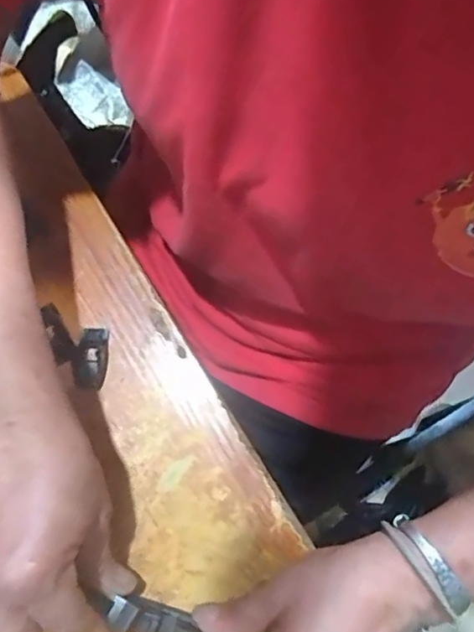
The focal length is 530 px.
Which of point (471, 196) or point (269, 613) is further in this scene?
point (269, 613)

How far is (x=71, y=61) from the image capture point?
543mm

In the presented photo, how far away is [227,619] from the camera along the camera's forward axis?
29.1 cm

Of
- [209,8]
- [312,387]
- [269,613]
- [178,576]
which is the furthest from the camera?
[312,387]

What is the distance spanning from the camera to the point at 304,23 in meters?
0.212

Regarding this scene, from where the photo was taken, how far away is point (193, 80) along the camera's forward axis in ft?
0.798

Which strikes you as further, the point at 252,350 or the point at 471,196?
the point at 252,350

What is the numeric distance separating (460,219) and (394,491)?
0.706 metres

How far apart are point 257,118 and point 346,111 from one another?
42 millimetres

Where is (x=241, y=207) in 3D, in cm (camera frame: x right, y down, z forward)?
(0.2, -6.0, 29.5)

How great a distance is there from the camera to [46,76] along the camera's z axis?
0.548 m

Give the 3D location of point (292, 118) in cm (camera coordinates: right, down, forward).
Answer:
(2.5, -8.9, 24.2)

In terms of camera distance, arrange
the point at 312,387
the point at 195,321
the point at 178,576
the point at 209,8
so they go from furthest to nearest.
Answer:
the point at 195,321 → the point at 312,387 → the point at 178,576 → the point at 209,8

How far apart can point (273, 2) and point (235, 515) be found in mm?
276

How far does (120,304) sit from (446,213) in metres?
0.229

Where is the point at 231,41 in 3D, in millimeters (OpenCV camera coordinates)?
(-2, -114, 223)

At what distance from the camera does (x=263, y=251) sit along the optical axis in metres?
0.319

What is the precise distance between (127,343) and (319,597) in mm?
199

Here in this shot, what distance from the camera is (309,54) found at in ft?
0.721

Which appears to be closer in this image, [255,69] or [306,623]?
[255,69]

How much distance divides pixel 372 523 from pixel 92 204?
2.237 ft

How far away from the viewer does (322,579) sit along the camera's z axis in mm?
274

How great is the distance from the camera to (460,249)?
0.797 ft
